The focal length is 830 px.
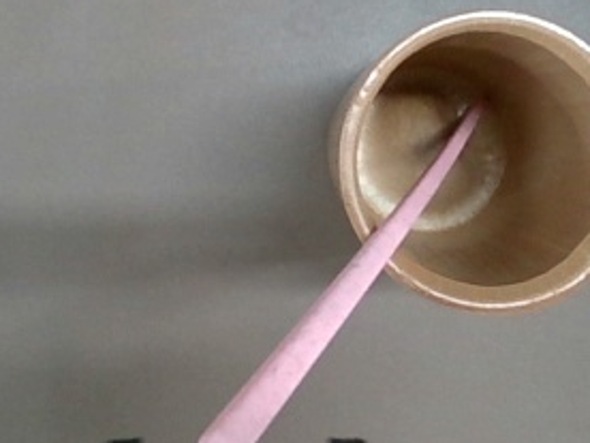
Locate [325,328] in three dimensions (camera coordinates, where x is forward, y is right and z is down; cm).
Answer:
(18.2, 0.7, 2.3)

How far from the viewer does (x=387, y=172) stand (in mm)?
332

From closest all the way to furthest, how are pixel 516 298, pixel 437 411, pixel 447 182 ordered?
pixel 516 298 < pixel 447 182 < pixel 437 411

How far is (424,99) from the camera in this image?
0.327 m

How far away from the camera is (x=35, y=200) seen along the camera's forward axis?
13.45 inches

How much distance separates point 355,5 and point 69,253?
15.6 centimetres

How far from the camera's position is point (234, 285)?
1.135 ft

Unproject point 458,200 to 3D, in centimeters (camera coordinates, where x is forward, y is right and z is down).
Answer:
(32.8, 6.5, -0.9)

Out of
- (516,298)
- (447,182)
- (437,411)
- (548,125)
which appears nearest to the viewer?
(516,298)

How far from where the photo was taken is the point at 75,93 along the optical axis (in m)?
0.336

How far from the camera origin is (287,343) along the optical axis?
0.585 feet

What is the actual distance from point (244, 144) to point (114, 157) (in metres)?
0.054

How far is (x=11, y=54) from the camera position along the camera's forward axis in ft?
1.096

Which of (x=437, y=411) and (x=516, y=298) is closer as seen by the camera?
(x=516, y=298)

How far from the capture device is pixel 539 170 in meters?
0.296

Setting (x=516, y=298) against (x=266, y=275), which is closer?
(x=516, y=298)

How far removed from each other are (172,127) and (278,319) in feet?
0.299

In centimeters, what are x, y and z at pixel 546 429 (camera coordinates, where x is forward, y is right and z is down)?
(35.3, 10.6, 8.7)

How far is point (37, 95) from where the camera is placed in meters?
0.336

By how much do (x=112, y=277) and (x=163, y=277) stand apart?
2.1cm

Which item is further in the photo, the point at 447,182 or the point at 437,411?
the point at 437,411

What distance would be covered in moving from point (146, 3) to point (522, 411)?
23.1 cm

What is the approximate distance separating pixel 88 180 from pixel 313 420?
13.7 centimetres
